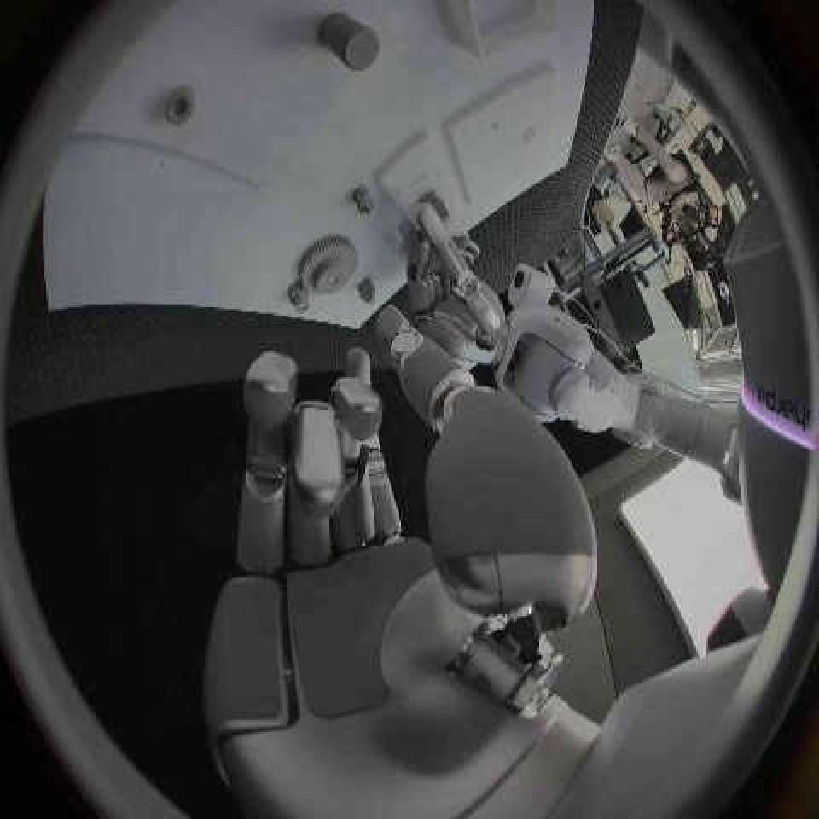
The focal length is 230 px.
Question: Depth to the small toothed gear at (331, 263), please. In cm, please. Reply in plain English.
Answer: Looks like 19 centimetres.

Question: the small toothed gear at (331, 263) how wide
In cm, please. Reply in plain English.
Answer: About 5 centimetres.

